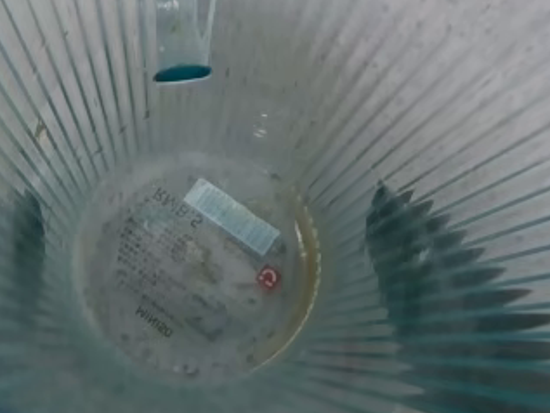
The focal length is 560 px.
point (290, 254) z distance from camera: 6 in
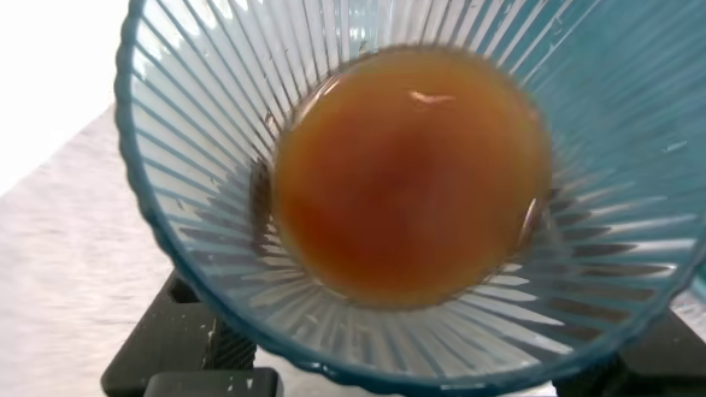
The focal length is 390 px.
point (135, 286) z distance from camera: 13 in
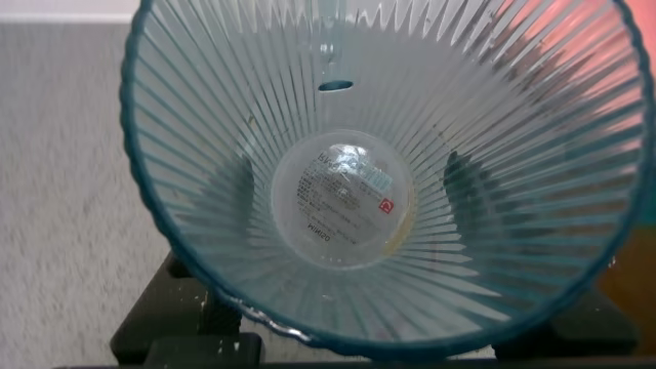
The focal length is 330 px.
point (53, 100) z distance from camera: 17 in
